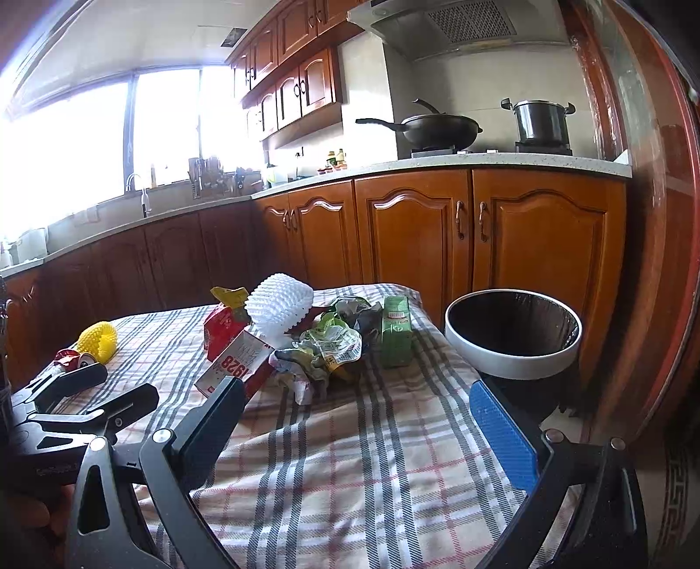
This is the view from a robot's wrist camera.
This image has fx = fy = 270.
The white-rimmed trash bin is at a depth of 16 inches.
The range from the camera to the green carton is 11 inches.
